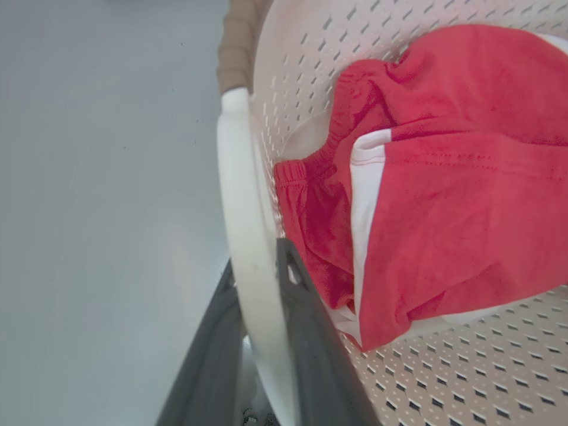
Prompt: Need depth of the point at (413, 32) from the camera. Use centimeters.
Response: The camera is separated from the point at (413, 32) by 15.7 cm.

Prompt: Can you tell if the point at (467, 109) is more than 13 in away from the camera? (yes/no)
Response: No

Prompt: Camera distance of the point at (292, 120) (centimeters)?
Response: Measured from the camera, the point at (292, 120) is 18.0 cm away.

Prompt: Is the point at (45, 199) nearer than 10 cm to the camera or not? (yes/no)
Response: No

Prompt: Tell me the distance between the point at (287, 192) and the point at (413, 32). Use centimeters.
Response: The distance from the point at (287, 192) to the point at (413, 32) is 11.3 cm.

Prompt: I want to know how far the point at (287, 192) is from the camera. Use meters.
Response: The range from the camera to the point at (287, 192) is 0.177 m.

